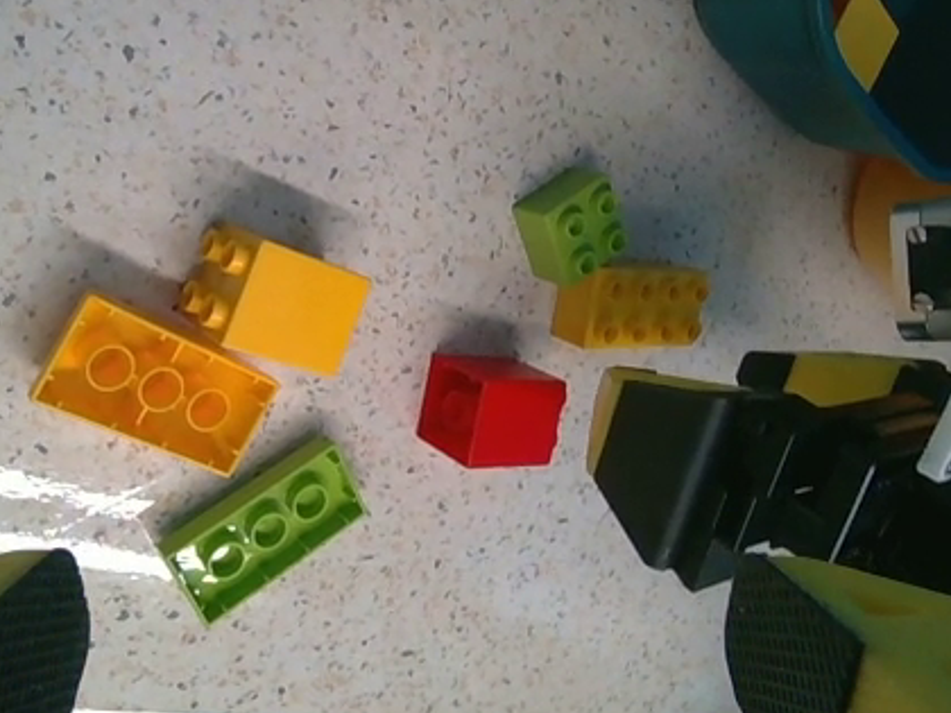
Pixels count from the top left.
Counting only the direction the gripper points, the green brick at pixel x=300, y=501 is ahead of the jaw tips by 15.9 centimetres.
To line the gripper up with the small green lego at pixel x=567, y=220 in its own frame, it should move 5.5 centimetres to the right and 5.0 centimetres down.
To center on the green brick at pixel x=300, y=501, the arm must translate left.
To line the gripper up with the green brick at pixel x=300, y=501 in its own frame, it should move 3.6 centimetres to the left and 12.8 centimetres down.
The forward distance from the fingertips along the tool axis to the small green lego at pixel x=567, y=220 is 21.6 centimetres.
